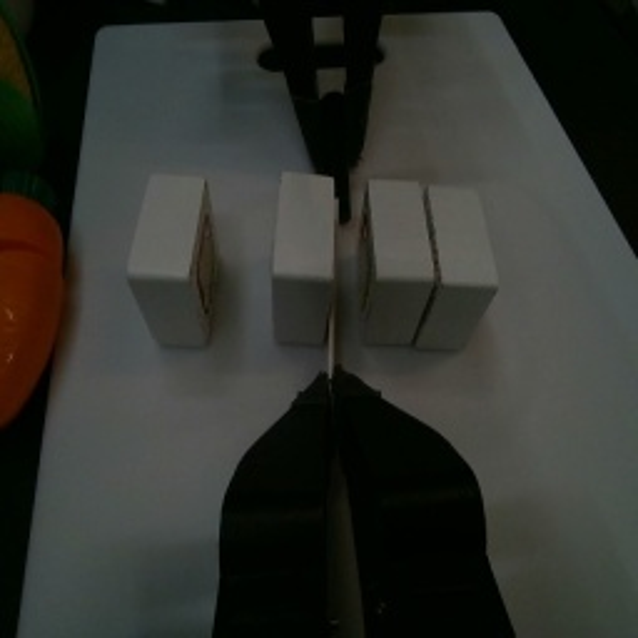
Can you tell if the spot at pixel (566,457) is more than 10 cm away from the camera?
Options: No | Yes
Yes
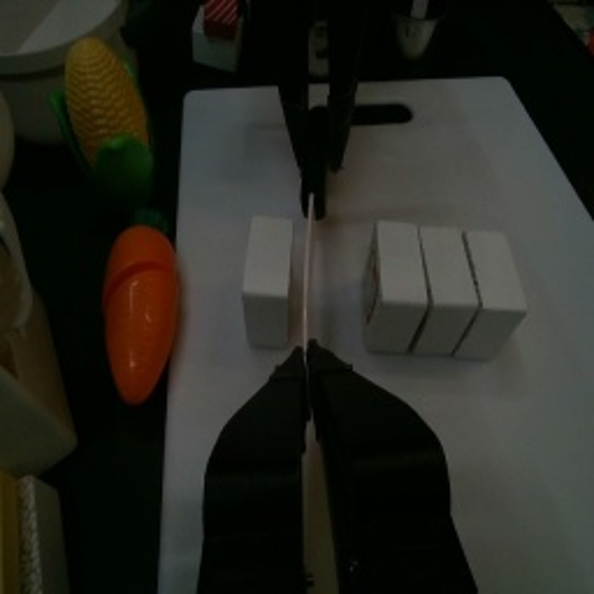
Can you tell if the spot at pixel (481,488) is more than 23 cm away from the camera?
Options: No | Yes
No
